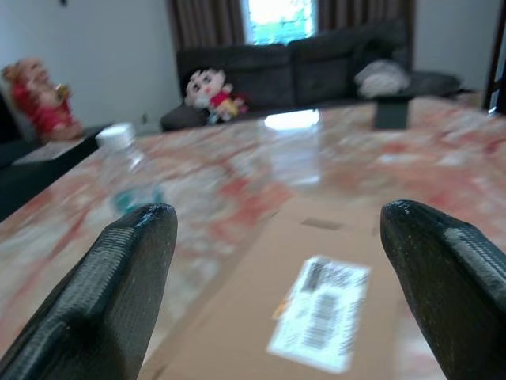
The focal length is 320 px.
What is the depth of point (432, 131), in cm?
59.5
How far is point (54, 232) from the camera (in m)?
0.44
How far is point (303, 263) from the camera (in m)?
0.29
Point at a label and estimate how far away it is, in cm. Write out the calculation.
Pixel: (320, 313)
Endpoints: (285, 304), (358, 322)
Apparent size = sqrt((358 - 285)^2 + (322 - 304)^2) = 75 px
Physical size ≈ 5.5 cm
Distance from the camera = focal length * physical size / apparent size = 320 * 5.5 / 75 = 23.5 cm
